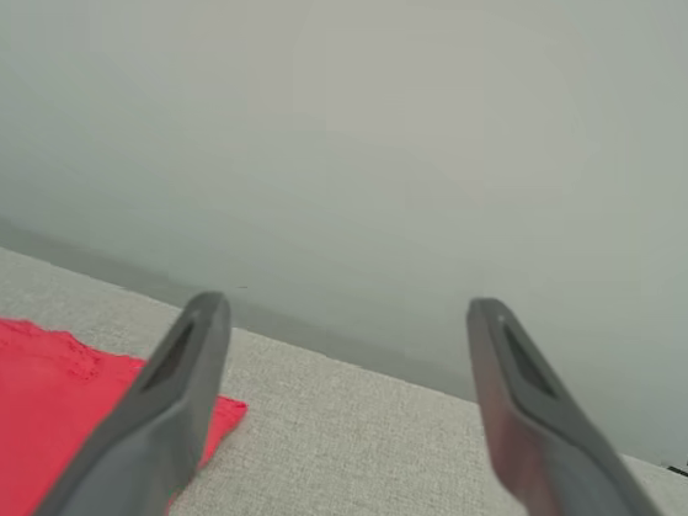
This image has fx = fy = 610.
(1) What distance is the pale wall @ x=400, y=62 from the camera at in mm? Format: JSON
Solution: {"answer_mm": 447}
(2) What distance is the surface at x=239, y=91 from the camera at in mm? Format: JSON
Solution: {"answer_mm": 500}
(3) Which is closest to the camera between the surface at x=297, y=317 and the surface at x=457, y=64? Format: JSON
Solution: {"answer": "surface at x=457, y=64"}
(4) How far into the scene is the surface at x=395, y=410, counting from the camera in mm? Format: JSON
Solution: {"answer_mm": 397}
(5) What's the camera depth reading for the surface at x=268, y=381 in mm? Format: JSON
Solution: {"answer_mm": 392}
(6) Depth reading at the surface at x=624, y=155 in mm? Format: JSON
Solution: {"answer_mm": 443}
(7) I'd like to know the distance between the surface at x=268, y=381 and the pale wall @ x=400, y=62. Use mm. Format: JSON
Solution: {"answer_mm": 249}
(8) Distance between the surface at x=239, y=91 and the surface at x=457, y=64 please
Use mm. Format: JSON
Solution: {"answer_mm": 181}
